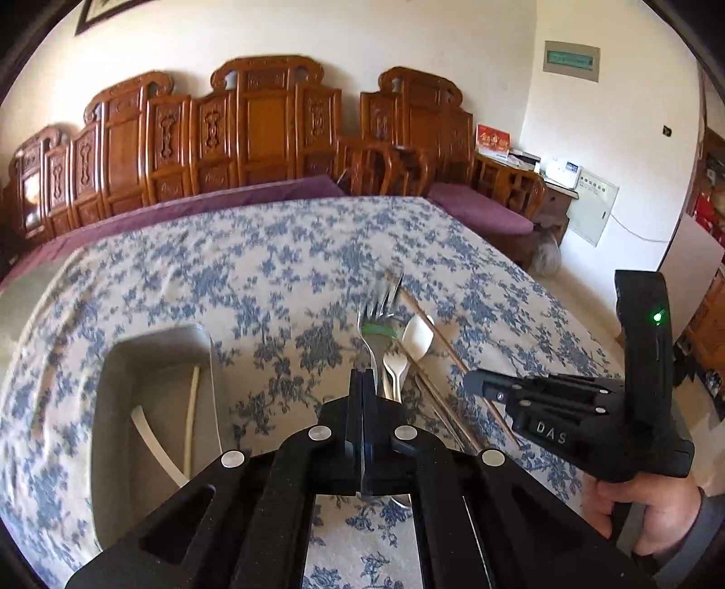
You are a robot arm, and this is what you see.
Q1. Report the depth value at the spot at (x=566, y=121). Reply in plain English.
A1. Somewhere near 112.4 centimetres.

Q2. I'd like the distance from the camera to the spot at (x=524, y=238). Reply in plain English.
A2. It's 106.9 centimetres away.

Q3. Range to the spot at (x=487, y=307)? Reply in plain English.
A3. It's 38.2 centimetres away.

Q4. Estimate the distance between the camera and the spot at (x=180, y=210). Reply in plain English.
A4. Somewhere near 84.6 centimetres.

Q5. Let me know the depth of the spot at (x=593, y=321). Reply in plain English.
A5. Maybe 126.4 centimetres.

